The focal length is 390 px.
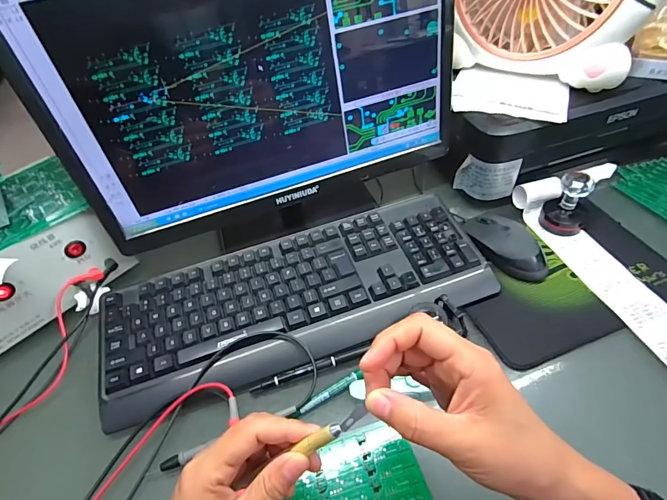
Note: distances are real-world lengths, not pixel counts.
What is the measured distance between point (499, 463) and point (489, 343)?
0.750ft

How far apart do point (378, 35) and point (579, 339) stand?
39.4cm

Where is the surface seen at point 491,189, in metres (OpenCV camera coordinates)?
(0.218, -0.083, 0.541)

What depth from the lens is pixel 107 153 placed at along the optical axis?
1.333ft

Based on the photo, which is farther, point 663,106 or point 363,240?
point 663,106

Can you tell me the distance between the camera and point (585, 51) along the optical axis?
470mm

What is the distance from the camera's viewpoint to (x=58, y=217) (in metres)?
0.44

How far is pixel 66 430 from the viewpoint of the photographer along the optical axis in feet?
1.48

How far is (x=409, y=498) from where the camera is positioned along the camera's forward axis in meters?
0.32

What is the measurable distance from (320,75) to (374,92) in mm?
70

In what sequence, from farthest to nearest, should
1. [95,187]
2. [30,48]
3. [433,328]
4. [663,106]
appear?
1. [663,106]
2. [95,187]
3. [30,48]
4. [433,328]

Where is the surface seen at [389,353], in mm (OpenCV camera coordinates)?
(33, 61, 231)

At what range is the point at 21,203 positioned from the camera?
0.46 m

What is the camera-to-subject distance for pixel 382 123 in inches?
19.27

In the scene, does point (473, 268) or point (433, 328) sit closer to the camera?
point (433, 328)

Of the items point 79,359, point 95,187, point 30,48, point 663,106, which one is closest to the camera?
point 30,48

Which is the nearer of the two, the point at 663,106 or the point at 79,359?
the point at 79,359

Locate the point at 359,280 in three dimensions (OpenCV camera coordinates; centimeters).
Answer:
(3.0, 3.6, 45.2)

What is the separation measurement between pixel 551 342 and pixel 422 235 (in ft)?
0.60

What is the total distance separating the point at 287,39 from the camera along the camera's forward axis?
15.76 inches

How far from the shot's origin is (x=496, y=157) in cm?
50.9

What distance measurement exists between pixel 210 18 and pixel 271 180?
0.57 metres

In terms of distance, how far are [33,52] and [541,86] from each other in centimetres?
57.2
